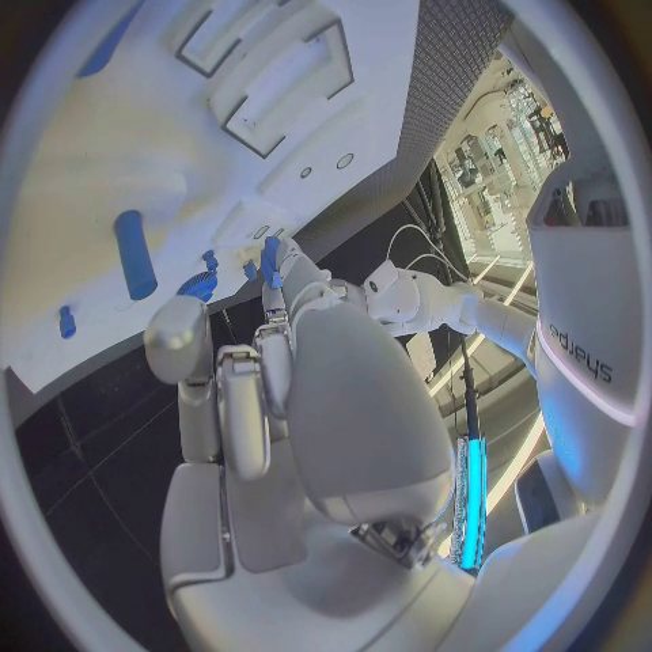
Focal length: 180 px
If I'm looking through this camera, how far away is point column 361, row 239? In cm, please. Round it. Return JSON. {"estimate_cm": 88}
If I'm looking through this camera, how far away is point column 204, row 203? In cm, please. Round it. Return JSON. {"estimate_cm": 11}
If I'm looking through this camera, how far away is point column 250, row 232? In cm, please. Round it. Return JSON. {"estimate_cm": 19}
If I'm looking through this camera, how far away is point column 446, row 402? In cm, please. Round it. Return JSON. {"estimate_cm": 273}
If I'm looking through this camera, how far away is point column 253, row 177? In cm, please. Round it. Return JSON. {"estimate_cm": 13}
